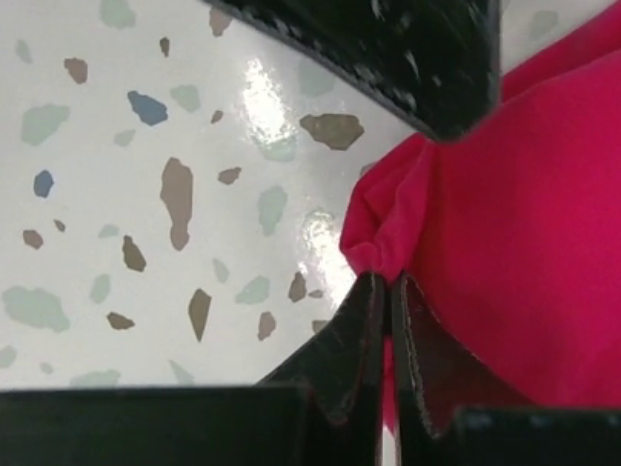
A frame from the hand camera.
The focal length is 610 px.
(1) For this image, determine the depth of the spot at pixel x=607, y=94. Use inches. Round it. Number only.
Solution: 6
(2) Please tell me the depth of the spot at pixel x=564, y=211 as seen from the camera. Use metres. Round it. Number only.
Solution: 0.16
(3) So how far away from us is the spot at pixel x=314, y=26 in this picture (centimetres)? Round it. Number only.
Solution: 8
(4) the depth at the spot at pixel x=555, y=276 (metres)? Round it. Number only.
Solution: 0.16
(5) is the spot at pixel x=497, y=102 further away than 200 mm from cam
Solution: no
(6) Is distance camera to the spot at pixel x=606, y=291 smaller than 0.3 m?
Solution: yes
